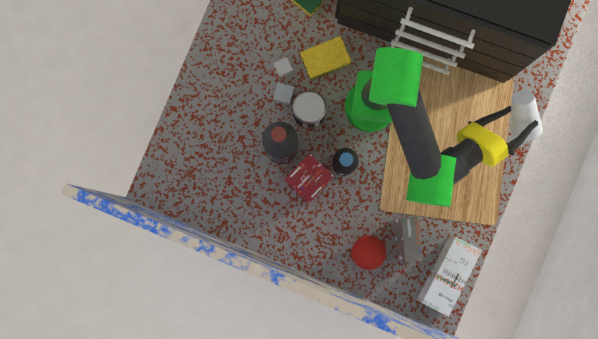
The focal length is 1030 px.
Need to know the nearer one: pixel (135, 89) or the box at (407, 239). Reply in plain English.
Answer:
The box at (407, 239) is closest.
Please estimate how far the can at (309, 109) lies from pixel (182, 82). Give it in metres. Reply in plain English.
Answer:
Straight line: 0.32 m.
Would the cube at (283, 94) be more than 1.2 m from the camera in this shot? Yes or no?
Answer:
Yes
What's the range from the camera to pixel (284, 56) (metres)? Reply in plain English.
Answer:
Its depth is about 2.36 m.
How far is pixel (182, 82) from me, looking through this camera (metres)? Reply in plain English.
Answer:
I'd say 2.36 m.
